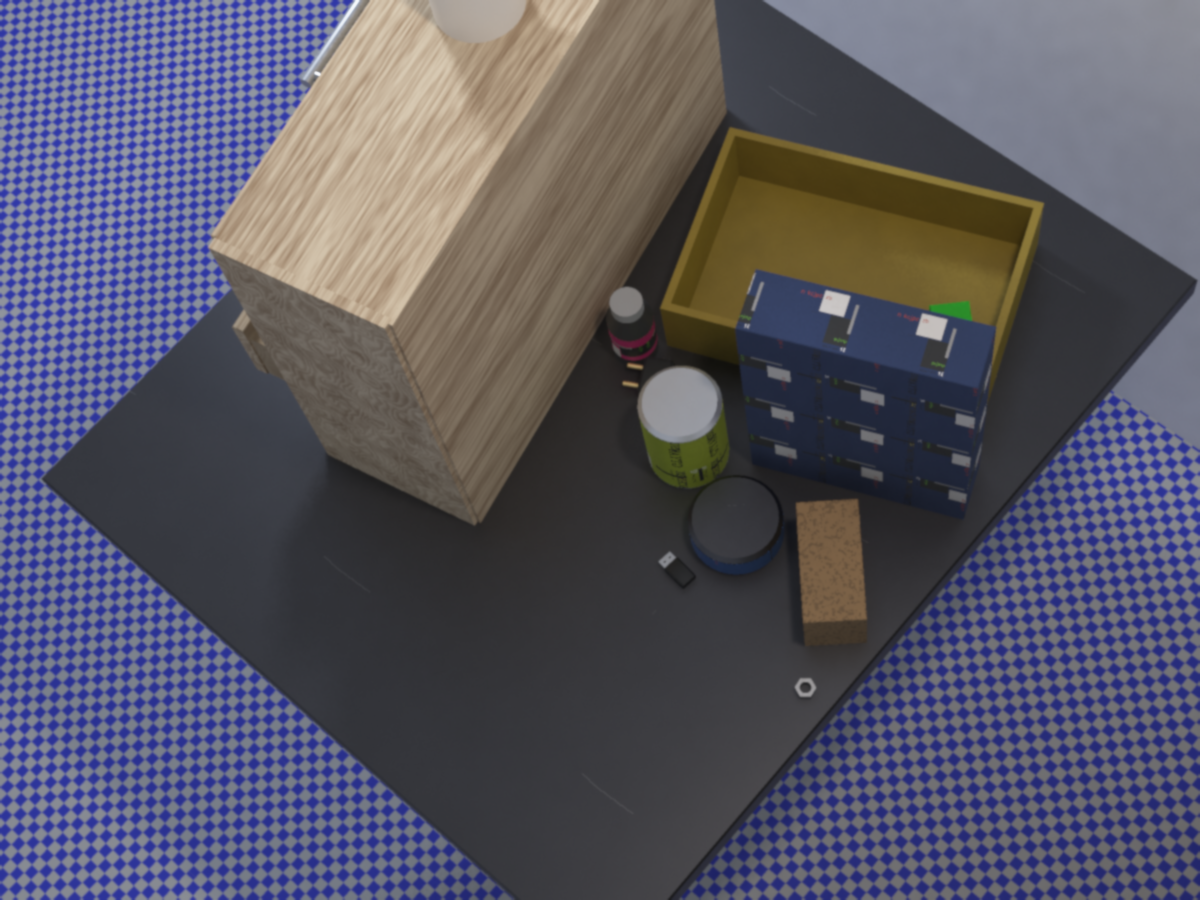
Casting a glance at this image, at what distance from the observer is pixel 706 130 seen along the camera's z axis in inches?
80.19

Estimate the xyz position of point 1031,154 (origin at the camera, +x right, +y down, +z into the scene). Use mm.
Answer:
(491, -337, 2393)

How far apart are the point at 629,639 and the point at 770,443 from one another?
0.701 ft

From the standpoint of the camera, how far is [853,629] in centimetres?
180.0

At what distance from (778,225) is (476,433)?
39.2cm

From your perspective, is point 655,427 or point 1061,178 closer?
point 655,427

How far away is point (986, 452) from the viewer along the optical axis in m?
1.892

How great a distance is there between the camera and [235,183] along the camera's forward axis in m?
2.997

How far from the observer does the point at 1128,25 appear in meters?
2.067

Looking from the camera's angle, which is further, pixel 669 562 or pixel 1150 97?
pixel 1150 97

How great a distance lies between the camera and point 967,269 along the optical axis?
1.966 metres

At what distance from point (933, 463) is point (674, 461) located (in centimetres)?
23.0

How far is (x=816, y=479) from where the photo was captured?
189.5cm

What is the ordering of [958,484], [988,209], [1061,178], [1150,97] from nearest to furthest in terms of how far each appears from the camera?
[958,484]
[988,209]
[1150,97]
[1061,178]

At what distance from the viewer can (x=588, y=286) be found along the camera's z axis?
191.8 centimetres

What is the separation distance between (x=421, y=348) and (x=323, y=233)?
0.381ft

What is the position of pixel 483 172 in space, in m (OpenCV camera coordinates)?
(-0.089, -0.213, 1.609)
